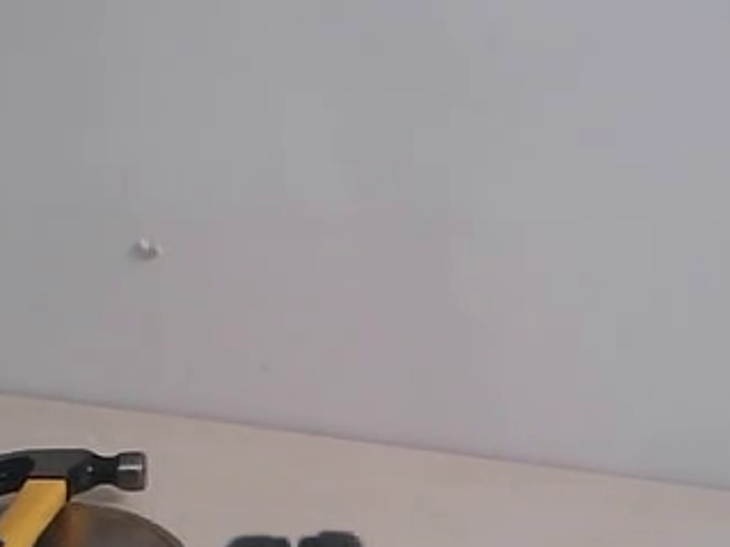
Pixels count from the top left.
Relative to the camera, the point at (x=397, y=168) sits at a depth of 0.730 m.
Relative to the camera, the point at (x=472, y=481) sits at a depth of 0.721 m.
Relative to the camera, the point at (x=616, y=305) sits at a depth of 0.705 m.
